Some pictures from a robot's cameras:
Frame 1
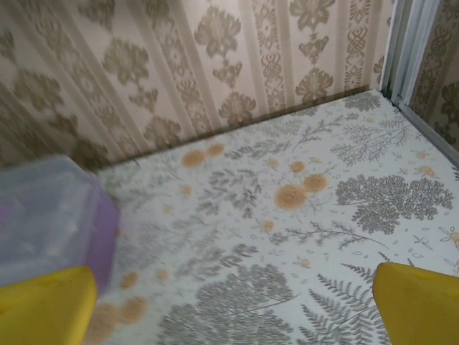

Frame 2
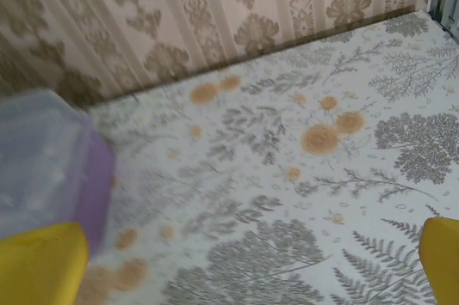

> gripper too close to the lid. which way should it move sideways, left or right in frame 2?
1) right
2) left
1
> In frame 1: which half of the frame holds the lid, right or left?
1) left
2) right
1
